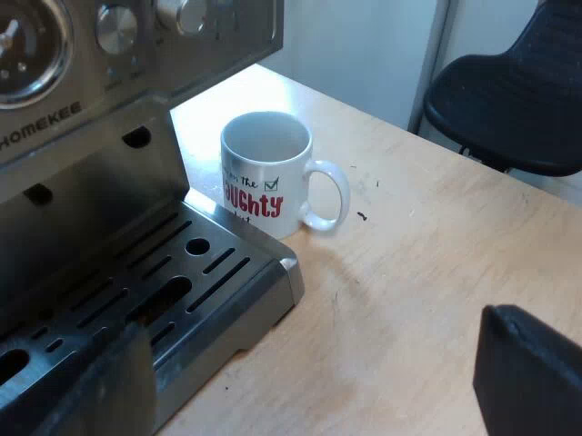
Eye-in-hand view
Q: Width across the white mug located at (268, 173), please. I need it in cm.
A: Around 11 cm.
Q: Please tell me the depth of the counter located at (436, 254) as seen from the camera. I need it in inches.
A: Around 21 in.
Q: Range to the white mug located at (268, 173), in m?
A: Around 0.46 m.
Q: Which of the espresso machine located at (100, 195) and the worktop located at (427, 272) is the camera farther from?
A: The worktop.
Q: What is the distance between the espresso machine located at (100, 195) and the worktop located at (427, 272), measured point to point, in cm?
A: Around 29 cm.
